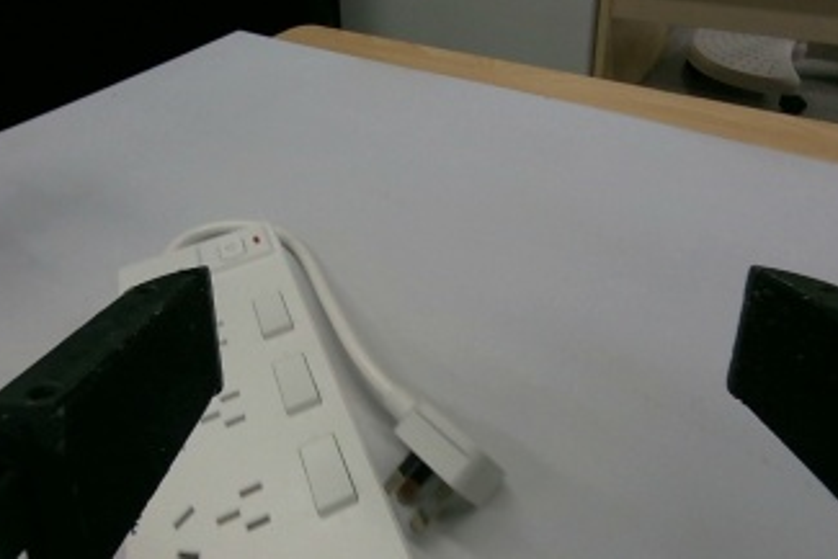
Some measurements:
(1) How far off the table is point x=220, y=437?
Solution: 2.4 centimeters
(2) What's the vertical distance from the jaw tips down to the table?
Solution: 12.9 centimeters
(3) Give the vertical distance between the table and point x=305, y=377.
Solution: 2.5 centimeters
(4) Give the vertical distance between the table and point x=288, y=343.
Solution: 2.4 centimeters
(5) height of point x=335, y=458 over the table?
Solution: 2.5 centimeters
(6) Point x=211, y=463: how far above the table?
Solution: 2.4 centimeters
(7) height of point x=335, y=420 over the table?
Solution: 2.4 centimeters
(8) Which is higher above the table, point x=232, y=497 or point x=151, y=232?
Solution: Point x=232, y=497
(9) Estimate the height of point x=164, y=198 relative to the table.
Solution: 0.0 centimeters
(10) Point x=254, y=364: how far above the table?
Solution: 2.4 centimeters
